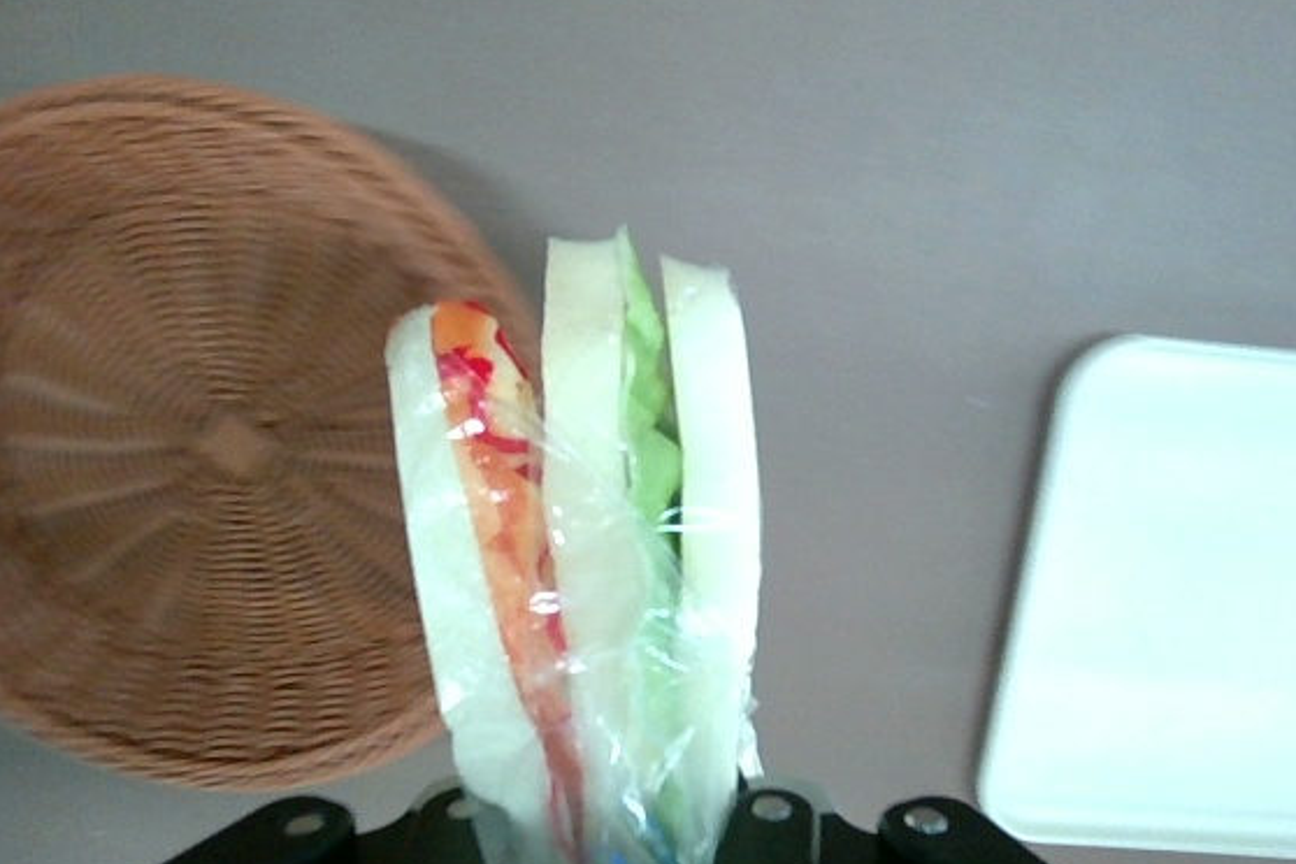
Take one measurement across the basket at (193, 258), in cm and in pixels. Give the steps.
True size ~ 28.6 cm
Edge pixels: (247, 94), (247, 786)
Apparent size = 786 - 94 = 692 px
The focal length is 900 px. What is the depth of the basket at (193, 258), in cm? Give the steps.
Distance = focal length * true size / apparent size = 900 * 28.6 / 692 = 37.2 cm
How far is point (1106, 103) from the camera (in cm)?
38.0
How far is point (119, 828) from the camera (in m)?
0.460
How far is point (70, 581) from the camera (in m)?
0.406
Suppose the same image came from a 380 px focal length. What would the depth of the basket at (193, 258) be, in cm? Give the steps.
Distance = focal length * true size / apparent size = 380 * 28.6 / 692 = 15.7 cm
